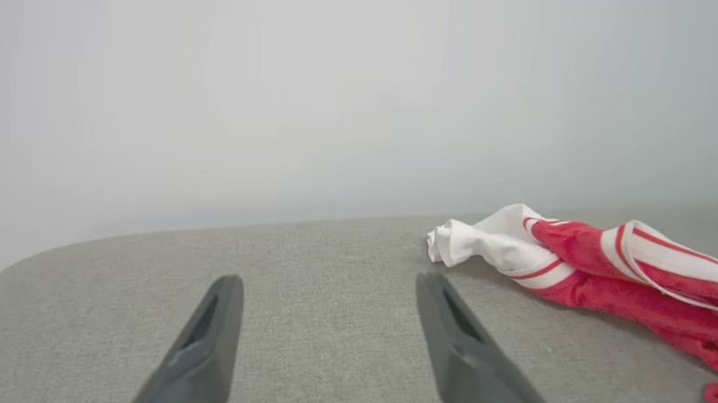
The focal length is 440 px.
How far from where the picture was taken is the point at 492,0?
1.593 feet

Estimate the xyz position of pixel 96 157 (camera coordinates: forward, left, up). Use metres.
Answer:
(0.502, 0.313, 0.053)

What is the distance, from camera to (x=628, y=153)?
620 millimetres

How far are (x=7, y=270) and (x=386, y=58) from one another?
0.443 metres

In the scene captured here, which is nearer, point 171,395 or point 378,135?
point 171,395

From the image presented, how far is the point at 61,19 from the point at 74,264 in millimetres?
249

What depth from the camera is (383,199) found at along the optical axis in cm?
58.7

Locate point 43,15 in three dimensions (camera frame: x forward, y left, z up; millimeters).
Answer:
(420, 316, 188)

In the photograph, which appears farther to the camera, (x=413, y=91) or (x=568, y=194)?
(x=568, y=194)

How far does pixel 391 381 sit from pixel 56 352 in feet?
0.779

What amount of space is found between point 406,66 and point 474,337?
1.513ft

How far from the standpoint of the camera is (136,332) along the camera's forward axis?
0.304 metres

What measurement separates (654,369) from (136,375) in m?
0.329

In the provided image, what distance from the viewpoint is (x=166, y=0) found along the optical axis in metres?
0.431

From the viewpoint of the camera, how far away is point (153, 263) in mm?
379

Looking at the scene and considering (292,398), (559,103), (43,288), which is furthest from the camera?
(559,103)

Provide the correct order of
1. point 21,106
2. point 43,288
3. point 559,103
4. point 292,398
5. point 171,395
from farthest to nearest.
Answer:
point 559,103 → point 21,106 → point 43,288 → point 292,398 → point 171,395

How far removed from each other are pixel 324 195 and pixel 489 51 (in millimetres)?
259

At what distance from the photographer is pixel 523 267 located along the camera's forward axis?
0.318 metres

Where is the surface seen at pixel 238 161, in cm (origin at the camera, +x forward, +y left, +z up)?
(53.2, 14.9, 4.8)

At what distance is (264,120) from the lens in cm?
51.0

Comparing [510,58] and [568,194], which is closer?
[510,58]

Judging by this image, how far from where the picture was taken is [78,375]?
273 millimetres
